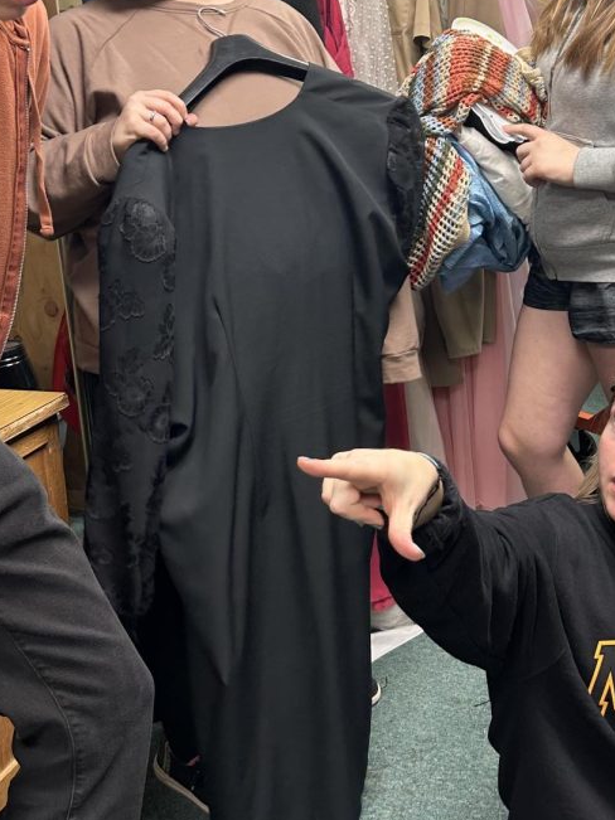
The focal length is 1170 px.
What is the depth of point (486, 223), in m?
2.105
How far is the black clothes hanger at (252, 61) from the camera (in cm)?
175.0
